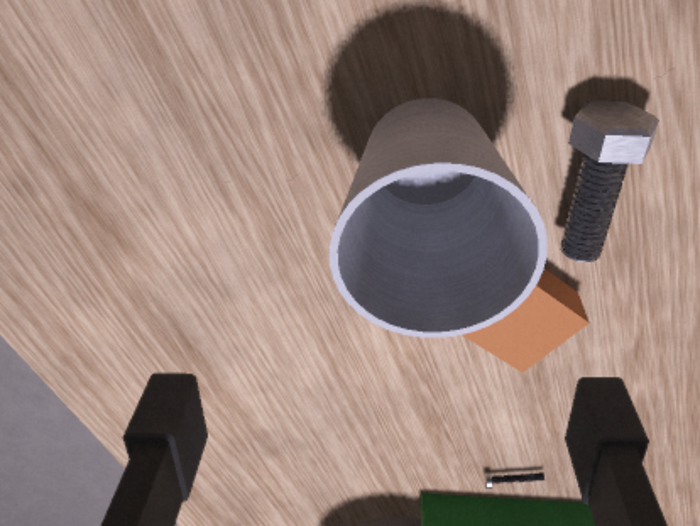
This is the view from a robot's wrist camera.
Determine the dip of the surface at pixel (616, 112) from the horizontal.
90 degrees

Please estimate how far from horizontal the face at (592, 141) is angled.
60 degrees

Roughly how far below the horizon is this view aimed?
52 degrees

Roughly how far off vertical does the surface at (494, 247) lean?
9 degrees

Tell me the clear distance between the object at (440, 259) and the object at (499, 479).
21.4 cm

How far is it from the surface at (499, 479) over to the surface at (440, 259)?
22.2 cm

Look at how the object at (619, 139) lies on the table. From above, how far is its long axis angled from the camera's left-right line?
90 degrees

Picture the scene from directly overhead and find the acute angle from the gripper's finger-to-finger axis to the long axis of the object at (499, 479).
6 degrees

